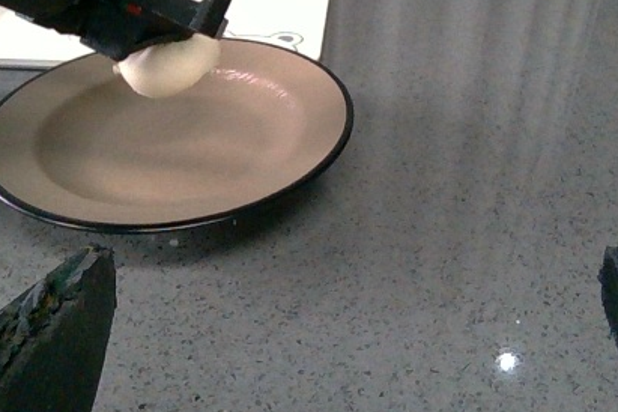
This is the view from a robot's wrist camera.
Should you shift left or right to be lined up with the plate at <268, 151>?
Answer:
Left.
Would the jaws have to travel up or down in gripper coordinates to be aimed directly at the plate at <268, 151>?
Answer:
Down.
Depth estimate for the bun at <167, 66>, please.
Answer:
306 mm.
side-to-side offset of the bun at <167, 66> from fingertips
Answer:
Left: 75 mm.
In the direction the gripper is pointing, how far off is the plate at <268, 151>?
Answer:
245 mm.
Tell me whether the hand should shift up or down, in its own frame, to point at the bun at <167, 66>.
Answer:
Down.
